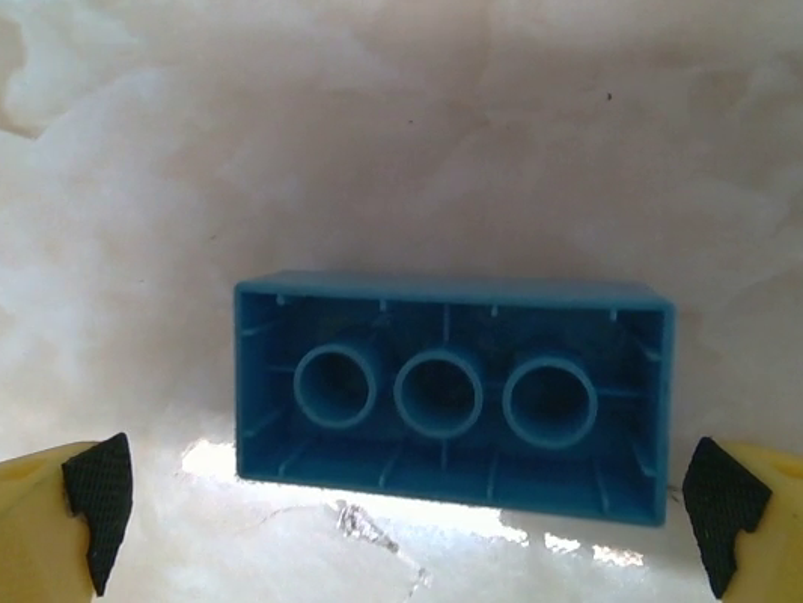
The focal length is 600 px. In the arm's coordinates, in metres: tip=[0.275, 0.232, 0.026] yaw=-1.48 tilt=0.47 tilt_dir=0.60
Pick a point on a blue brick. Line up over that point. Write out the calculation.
Blue brick: at (451, 400)
Going straight down, the gripper lands at: (406, 471)
Error right in the image ≈ 0.006 m
Error up in the image ≈ 0.009 m
Image right, in the arm's axes = (cos(yaw), sin(yaw)) = (cos(-1.48), sin(-1.48)) = (0.091, -0.996)
Image up, in the arm's axes = (-sin(yaw), cos(yaw)) = (0.996, 0.091)
Move = error right × image right + error up × image up = 0.006 × (0.091, -0.996) + 0.009 × (0.996, 0.091) = (0.010, -0.005) m
New position = tip + move = (0.275, 0.232) + (0.010, -0.005) = (0.285, 0.227) m
Distance to move = √(0.010² + (-0.005)²) = 0.011 m
Lined up before moving (within 0.02 m)? 0.011 < 0.02, so yes
